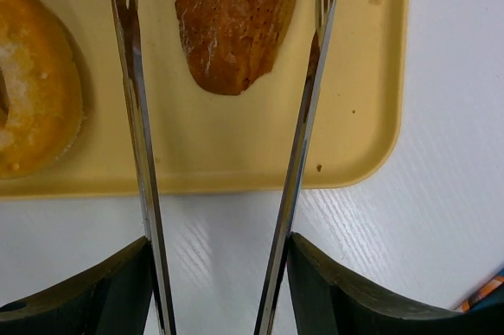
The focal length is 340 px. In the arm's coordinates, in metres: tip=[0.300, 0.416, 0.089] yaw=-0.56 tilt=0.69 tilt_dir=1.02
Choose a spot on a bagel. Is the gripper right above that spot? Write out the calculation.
Bagel: at (9, 37)
Spot straight below the gripper: (225, 210)
Error right in the image ≈ -0.094 m
Error up in the image ≈ 0.089 m
Image right, in the arm's axes = (cos(yaw), sin(yaw)) = (cos(-0.56), sin(-0.56)) = (0.847, -0.531)
Image up, in the arm's axes = (-sin(yaw), cos(yaw)) = (0.531, 0.847)
Move = error right * image right + error up * image up = -0.094 * (0.847, -0.531) + 0.089 * (0.531, 0.847) = (-0.032, 0.125) m
Target = tip + move = (0.300, 0.416) + (-0.032, 0.125) = (0.268, 0.541) m
Length of the move = sqrt((-0.032)^2 + 0.125^2) = 0.129 m
Lined up (within 0.02 m)? 0.129 >= 0.02, so no
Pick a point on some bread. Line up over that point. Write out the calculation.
Bread: at (234, 26)
Spot straight below the gripper: (225, 210)
Error right in the image ≈ 0.007 m
Error up in the image ≈ 0.094 m
Image right, in the arm's axes = (cos(yaw), sin(yaw)) = (cos(-0.56), sin(-0.56)) = (0.847, -0.531)
Image up, in the arm's axes = (-sin(yaw), cos(yaw)) = (0.531, 0.847)
Move = error right * image right + error up * image up = 0.007 * (0.847, -0.531) + 0.094 * (0.531, 0.847) = (0.056, 0.076) m
Target = tip + move = (0.300, 0.416) + (0.056, 0.076) = (0.356, 0.492) m
Length of the move = sqrt(0.056^2 + 0.076^2) = 0.094 m
Already lined up (within 0.02 m)? 0.094 >= 0.02, so no
